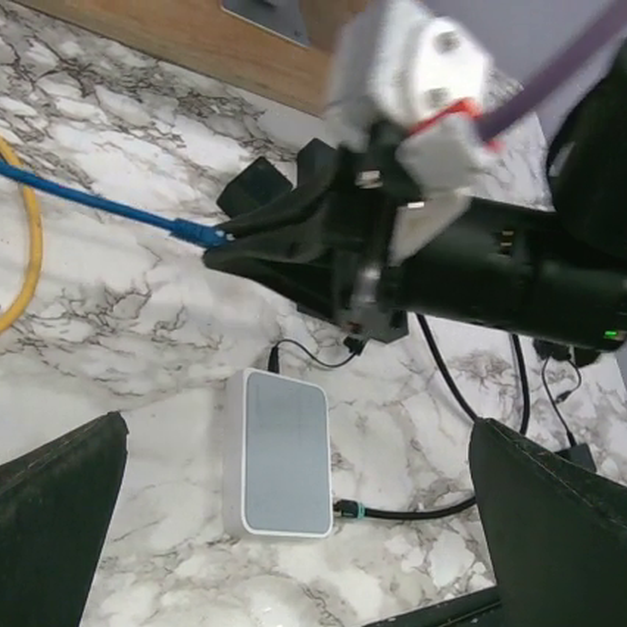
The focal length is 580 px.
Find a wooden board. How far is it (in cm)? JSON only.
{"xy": [189, 33], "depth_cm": 45.0}
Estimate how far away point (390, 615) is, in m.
0.406
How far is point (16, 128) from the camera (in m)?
0.344
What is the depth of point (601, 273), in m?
0.235
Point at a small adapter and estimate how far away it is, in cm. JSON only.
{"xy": [277, 445], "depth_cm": 36.4}
